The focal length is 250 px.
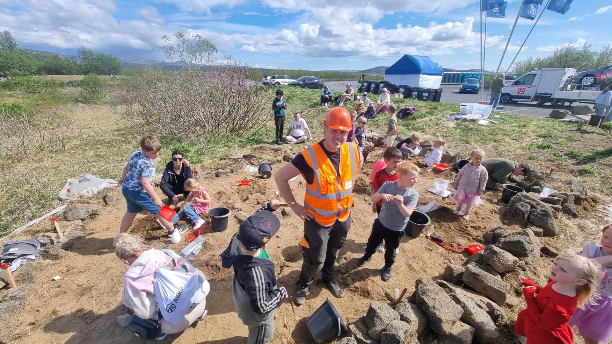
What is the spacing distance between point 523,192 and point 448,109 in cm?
790

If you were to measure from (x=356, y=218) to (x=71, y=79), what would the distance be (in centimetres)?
4309

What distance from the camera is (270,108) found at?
12.7m

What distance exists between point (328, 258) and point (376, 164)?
5.28 ft

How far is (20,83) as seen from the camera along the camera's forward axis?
21.4 m

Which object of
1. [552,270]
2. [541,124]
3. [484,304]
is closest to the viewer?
[552,270]

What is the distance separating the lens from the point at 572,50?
28.6 m

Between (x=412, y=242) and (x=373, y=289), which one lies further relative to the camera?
(x=412, y=242)

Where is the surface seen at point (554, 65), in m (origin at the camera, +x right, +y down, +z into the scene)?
(29.26, -12.59, 29.44)

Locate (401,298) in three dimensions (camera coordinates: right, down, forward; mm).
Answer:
(983, 1314, 2580)

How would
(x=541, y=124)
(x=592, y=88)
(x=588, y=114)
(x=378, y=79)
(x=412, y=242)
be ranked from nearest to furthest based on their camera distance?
(x=412, y=242), (x=541, y=124), (x=588, y=114), (x=592, y=88), (x=378, y=79)

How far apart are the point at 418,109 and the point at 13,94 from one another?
28123 millimetres

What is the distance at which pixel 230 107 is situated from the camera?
32.4ft

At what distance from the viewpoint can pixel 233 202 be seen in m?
4.89

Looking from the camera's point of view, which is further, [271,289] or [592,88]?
[592,88]

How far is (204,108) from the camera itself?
9578mm

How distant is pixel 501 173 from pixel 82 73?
198 feet

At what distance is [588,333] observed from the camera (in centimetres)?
216

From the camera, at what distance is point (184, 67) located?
9344mm

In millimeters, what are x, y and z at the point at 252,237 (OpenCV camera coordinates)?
(-353, 439, 1660)

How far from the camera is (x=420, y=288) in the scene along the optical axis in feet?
8.00

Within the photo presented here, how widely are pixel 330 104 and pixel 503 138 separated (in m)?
9.04

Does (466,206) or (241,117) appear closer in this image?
(466,206)
